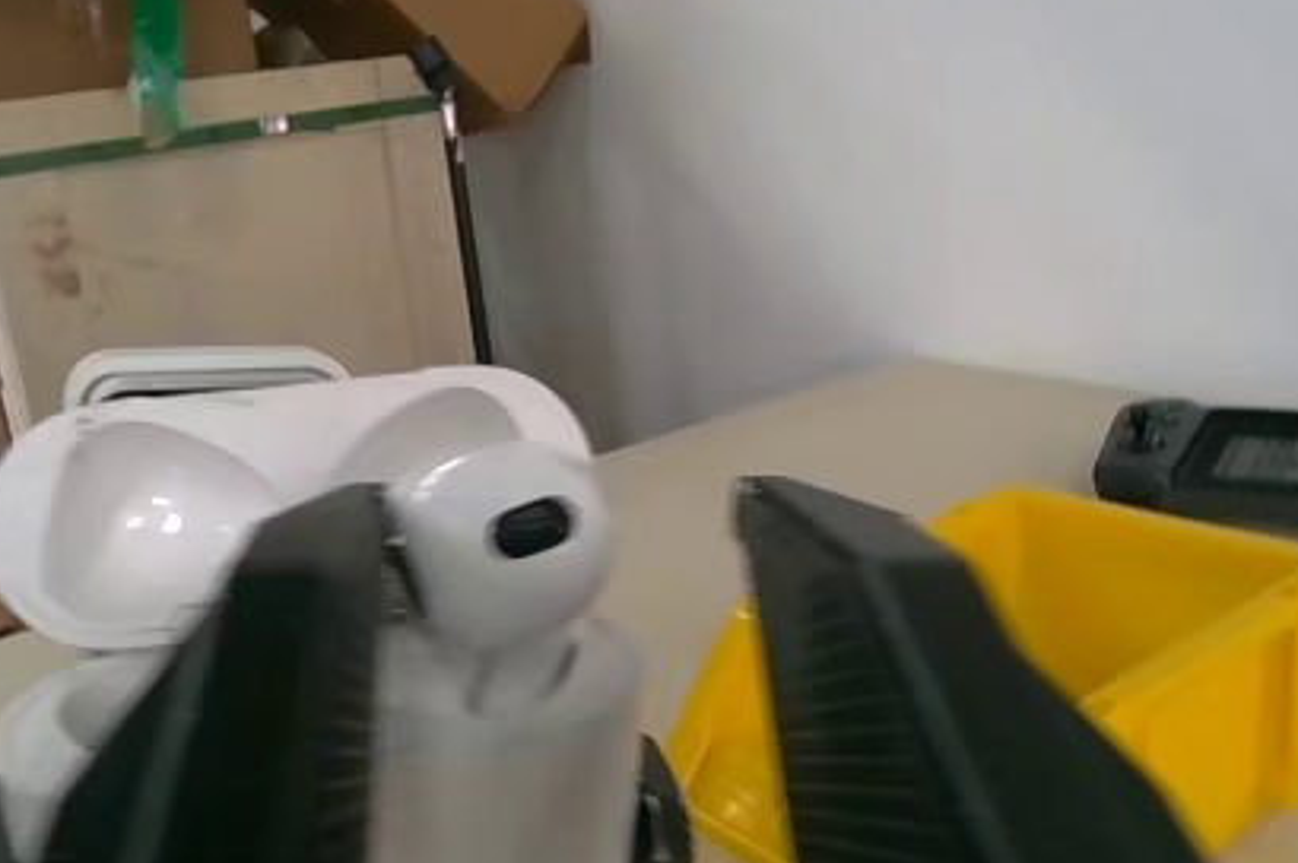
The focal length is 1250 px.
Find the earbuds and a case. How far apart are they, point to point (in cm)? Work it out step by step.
Earbuds: at (503, 537), depth ≈ 10.2 cm
Case: at (503, 810), depth ≈ 11.2 cm
Gap across the image ≈ 2.5 cm
Depth gap = 11.2 − 10.2 = 1.0 cm
Straight-line distance = √(gap across the image² + depth gap²) = √(2.5² + 1.0²) = 2.7 cm
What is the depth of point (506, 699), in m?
0.108
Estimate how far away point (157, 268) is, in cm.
103.0
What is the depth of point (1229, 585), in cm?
40.0
